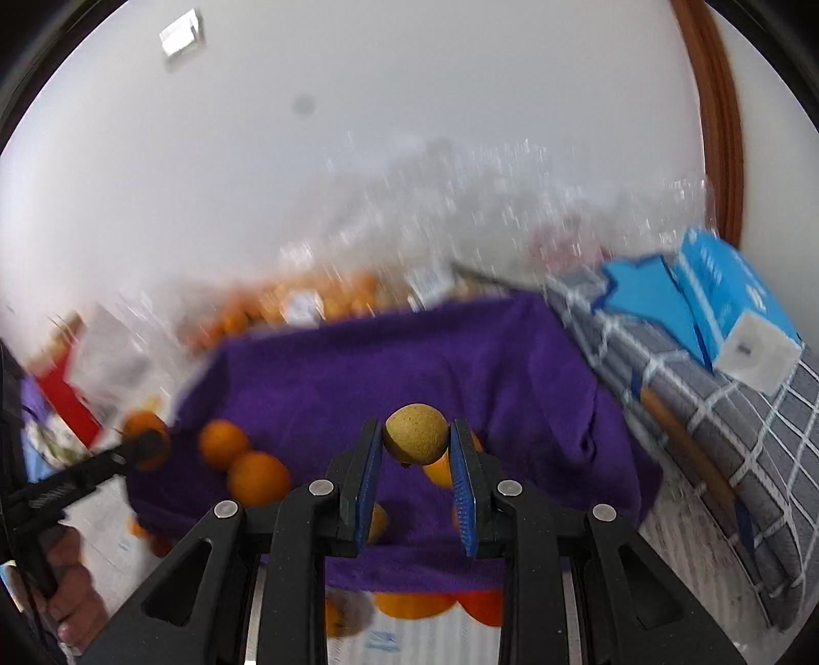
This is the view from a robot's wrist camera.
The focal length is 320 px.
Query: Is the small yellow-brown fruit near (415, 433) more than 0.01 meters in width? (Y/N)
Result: Y.
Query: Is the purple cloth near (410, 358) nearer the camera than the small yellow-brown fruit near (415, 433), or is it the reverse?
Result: small yellow-brown fruit
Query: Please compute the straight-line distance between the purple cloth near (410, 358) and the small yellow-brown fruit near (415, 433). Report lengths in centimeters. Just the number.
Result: 15.9
